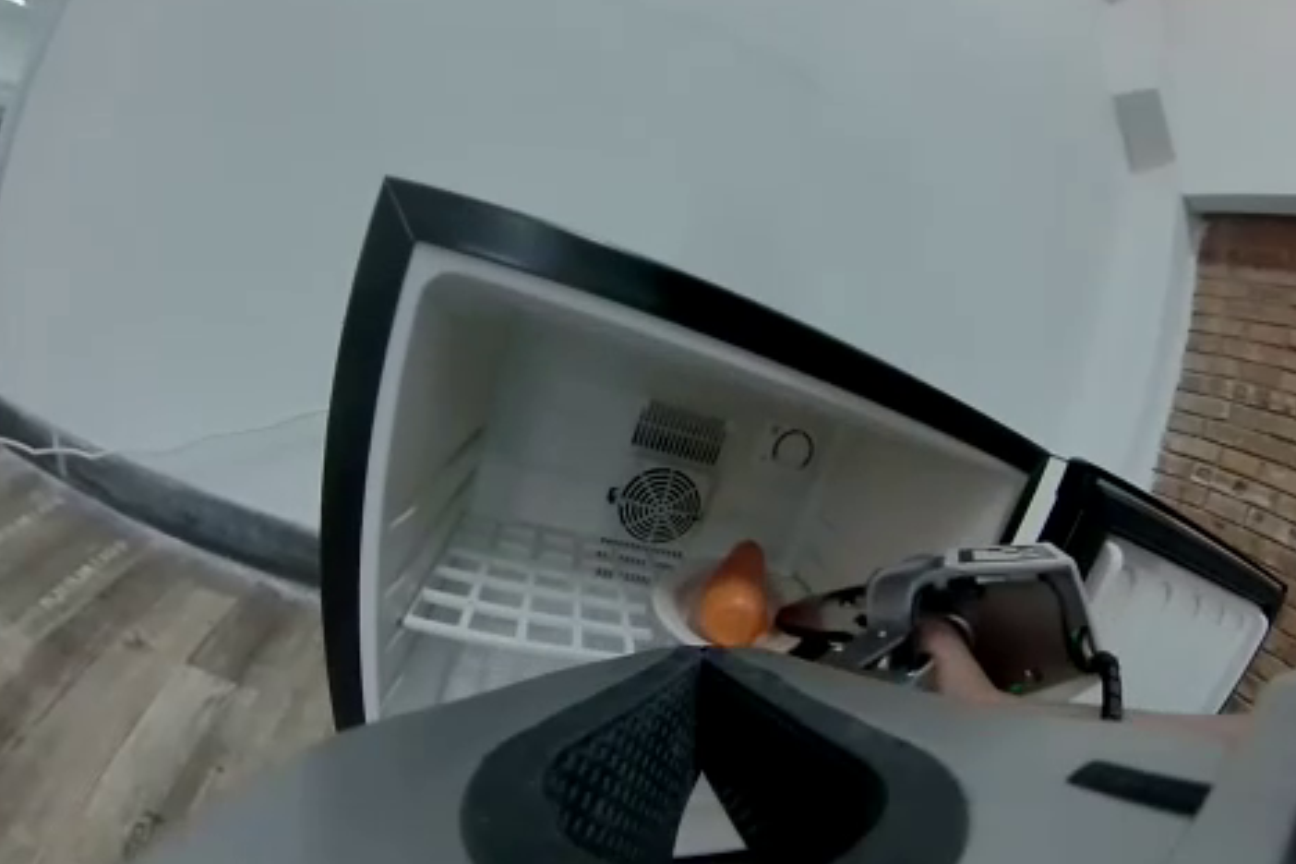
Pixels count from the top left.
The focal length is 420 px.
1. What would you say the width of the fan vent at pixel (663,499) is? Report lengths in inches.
3.3 inches.
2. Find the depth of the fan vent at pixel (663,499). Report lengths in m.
0.405 metres.
